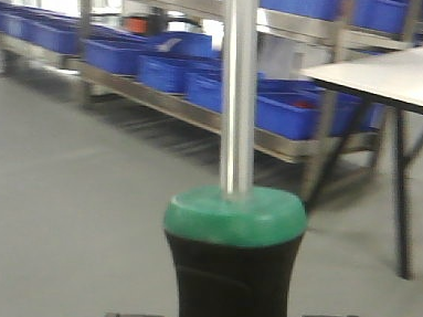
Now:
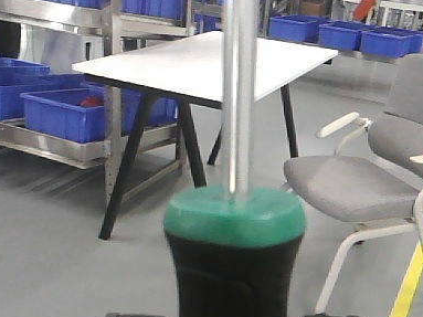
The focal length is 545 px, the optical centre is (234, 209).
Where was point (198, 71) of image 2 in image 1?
[417, 81]
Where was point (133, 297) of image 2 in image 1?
[324, 282]
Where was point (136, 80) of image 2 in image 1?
[360, 86]
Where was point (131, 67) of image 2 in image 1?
[356, 75]
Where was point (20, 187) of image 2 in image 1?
hidden
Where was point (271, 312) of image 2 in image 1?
on the gripper
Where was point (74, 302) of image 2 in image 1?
hidden
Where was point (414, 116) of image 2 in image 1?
out of view
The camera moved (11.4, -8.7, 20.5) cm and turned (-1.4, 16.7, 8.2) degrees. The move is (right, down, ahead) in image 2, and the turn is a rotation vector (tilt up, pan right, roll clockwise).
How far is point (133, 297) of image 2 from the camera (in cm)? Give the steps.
In image 1: (324, 282)
Lens distortion: small
Corrected for the turn = (324, 282) rotated by (1.4, -16.7, -8.2) degrees = (173, 266)
Disparity in x = 173 − 133 = 40 px
Pixels from centre = 173 − 234 = -61 px
Depth = (focal length × move right − pixels from centre × move ahead) ÷ disparity = (545 × 11.4 − (-61) × 20.5) ÷ 40 = (6213 − (-1250.5)) ÷ 40 = 7463.5 ÷ 40 = 186.6 cm
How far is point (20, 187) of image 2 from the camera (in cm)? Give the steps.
In image 1: hidden, so can't triangulate
Depth ≈ 258.5 cm
